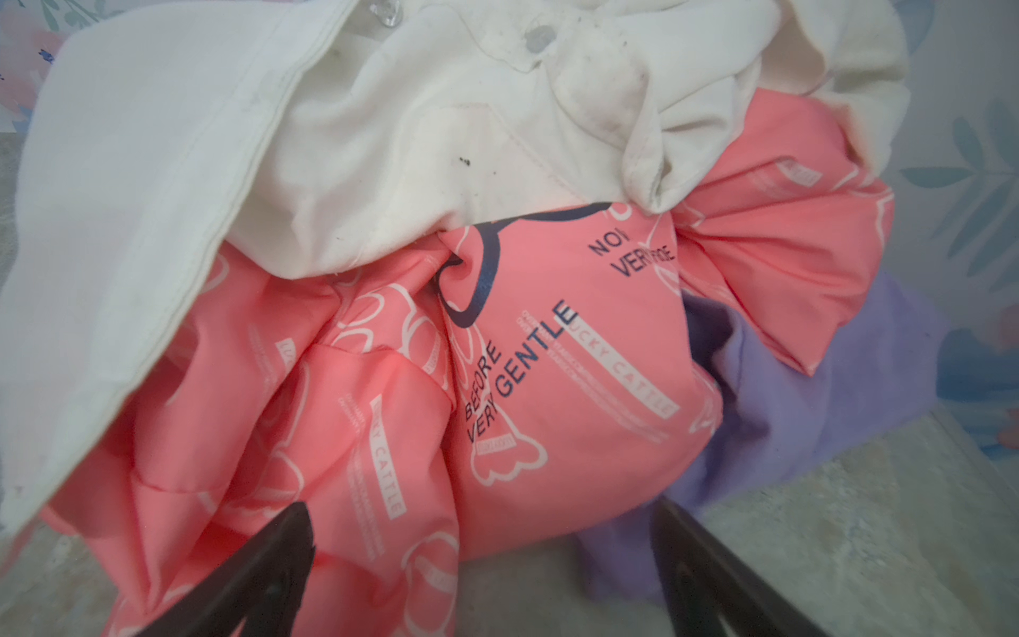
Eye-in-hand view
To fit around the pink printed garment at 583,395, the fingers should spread 7.7 cm.
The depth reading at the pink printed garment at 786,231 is 15.7 cm.
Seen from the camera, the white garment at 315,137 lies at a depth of 13.2 cm.
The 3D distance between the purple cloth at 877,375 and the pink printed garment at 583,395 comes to 18.7 cm.
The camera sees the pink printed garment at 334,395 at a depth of 13.0 cm.
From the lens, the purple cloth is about 18.1 cm away.
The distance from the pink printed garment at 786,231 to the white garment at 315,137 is 19.9 cm.
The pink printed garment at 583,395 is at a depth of 10.6 cm.
